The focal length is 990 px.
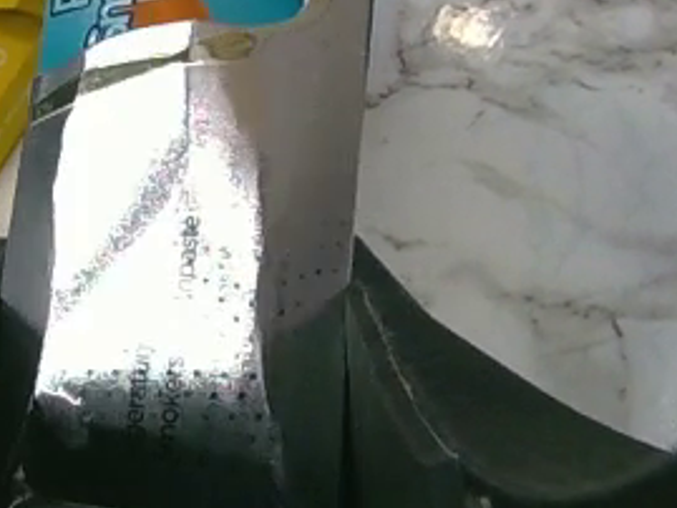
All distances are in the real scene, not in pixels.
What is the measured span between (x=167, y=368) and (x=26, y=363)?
0.02 metres

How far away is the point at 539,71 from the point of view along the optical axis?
0.27 m

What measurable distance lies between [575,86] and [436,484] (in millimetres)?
208

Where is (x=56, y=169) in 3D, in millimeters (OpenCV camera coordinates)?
(-36, -11, 122)

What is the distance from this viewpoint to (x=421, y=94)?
284 mm

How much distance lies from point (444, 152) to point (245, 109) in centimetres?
15.7

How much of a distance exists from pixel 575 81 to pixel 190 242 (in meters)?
0.17

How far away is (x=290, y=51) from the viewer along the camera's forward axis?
0.13 meters

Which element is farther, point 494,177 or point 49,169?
point 494,177

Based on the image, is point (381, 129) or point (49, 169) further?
point (381, 129)

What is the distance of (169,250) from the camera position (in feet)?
0.38

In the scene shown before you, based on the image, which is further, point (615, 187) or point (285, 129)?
point (615, 187)

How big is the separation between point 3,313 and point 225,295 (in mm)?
28

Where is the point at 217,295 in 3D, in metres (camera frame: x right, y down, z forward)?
(-0.014, 0.005, 0.115)

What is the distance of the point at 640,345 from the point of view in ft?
0.78

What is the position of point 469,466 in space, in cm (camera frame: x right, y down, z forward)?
(0.9, 1.4, 7.1)

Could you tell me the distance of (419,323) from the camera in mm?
111

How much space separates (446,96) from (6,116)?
0.16 m

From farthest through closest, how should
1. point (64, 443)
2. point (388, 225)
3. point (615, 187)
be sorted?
point (388, 225), point (615, 187), point (64, 443)

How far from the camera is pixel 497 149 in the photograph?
268 millimetres

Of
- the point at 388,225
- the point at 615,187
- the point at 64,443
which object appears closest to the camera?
the point at 64,443

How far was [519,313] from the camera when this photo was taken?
251mm

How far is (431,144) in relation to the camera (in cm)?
27.7
